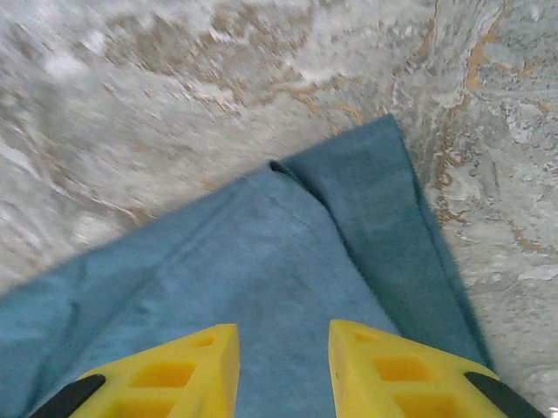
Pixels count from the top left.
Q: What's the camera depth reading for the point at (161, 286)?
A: 7.3in.
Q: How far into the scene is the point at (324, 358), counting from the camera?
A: 6.2in.
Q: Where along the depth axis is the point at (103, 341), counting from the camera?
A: 8.2in.
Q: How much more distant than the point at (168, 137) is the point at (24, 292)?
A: 2.8in.
